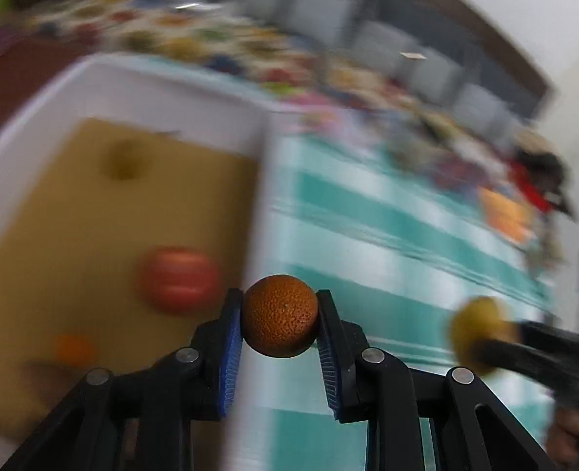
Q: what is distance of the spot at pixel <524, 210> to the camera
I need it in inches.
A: 44.1
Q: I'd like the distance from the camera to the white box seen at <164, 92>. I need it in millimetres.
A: 352
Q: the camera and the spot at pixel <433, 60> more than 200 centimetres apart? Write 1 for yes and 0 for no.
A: 0
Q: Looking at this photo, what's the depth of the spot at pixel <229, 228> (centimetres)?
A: 36.7
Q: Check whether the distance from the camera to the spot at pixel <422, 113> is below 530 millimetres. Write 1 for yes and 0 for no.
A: 0
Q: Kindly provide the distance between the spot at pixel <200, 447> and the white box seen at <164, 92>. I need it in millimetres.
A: 422
